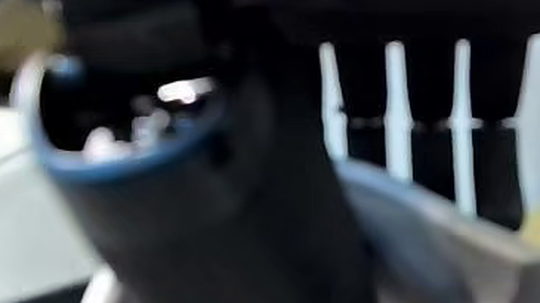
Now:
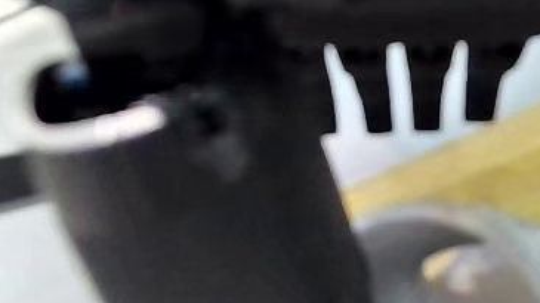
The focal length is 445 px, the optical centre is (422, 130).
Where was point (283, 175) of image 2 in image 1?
on the gripper
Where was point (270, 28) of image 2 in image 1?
on the gripper
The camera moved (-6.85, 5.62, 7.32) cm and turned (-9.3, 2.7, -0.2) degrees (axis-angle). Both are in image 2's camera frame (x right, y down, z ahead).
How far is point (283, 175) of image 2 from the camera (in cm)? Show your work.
In image 1: it moves with the camera, so can't triangulate
Estimated depth ≈ 5.9 cm
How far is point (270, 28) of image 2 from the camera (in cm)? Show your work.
In image 1: it moves with the camera, so can't triangulate
Estimated depth ≈ 5.9 cm
